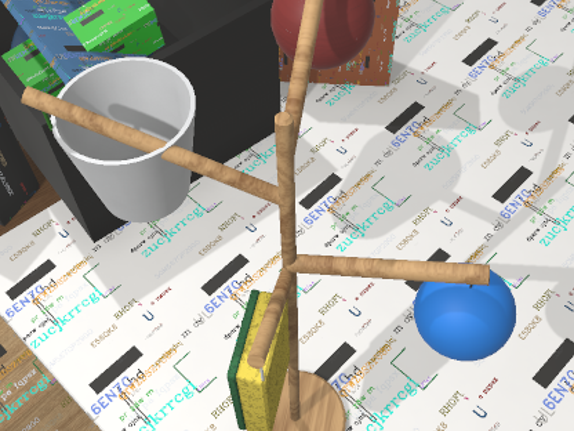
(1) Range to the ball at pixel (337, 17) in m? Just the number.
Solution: 0.440
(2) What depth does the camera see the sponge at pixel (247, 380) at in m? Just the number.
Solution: 0.463
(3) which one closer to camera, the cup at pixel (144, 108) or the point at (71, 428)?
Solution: cup at pixel (144, 108)
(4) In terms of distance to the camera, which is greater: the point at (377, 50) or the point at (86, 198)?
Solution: point at (377, 50)
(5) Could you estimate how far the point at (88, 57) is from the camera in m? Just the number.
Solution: 0.881
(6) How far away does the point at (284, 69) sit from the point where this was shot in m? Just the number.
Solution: 1.029
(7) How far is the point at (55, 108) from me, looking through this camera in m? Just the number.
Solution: 0.406
